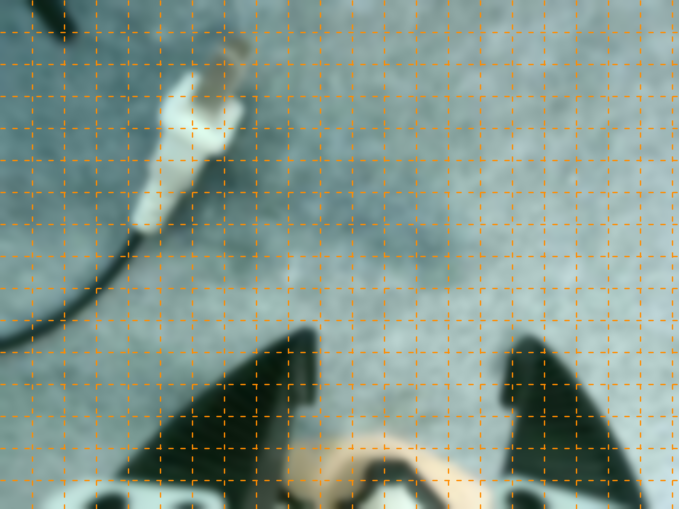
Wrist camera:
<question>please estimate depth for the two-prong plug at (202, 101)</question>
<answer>~0.096 m.</answer>
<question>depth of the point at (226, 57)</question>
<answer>~0.091 m.</answer>
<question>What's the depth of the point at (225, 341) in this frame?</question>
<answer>~0.149 m.</answer>
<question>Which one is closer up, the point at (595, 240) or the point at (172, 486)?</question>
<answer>The point at (172, 486).</answer>
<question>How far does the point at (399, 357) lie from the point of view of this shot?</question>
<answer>~0.148 m.</answer>
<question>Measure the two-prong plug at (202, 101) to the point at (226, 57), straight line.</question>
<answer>~0.010 m.</answer>
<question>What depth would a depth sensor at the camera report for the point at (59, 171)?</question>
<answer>~0.123 m.</answer>
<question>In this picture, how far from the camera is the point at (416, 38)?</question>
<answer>~0.104 m.</answer>
